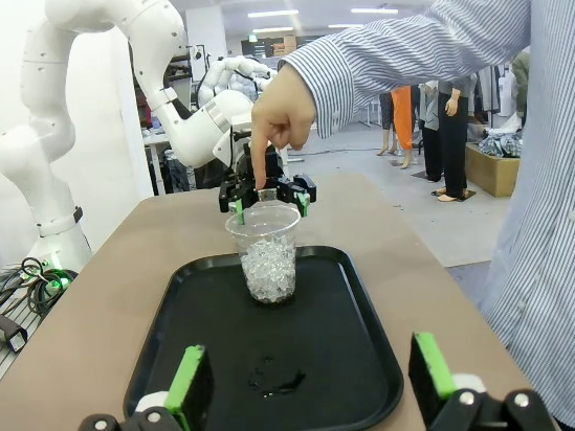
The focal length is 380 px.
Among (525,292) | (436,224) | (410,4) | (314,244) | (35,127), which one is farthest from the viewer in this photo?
(410,4)

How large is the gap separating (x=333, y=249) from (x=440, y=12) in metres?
0.348

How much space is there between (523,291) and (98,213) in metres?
2.057

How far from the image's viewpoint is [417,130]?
176.39 inches

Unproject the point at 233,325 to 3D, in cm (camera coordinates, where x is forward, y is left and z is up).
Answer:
(42.2, 6.2, -12.7)

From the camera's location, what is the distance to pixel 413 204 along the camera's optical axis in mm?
3251

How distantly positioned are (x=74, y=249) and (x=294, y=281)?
60.1 cm

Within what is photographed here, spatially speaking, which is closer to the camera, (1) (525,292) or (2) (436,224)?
(1) (525,292)

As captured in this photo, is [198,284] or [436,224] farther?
[436,224]

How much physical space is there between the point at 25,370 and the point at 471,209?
10.660ft

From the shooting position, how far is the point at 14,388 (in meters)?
0.328

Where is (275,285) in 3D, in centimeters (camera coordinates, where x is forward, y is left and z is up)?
(44.3, 1.3, -8.2)

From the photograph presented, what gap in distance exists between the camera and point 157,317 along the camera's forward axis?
1.415 ft

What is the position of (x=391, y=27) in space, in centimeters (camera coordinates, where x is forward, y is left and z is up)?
(38.4, -11.8, 21.2)

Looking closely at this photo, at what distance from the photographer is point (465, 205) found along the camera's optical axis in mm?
3098

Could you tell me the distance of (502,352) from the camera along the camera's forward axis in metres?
0.319

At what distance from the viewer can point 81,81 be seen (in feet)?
5.495

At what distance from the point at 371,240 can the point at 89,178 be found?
5.805ft

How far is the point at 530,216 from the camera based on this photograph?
34.6cm

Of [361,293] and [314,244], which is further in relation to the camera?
[314,244]

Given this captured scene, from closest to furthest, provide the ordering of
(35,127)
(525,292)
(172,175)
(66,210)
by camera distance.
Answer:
(525,292) < (35,127) < (66,210) < (172,175)

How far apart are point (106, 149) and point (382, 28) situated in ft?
5.885

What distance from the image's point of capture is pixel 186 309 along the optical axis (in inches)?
18.26
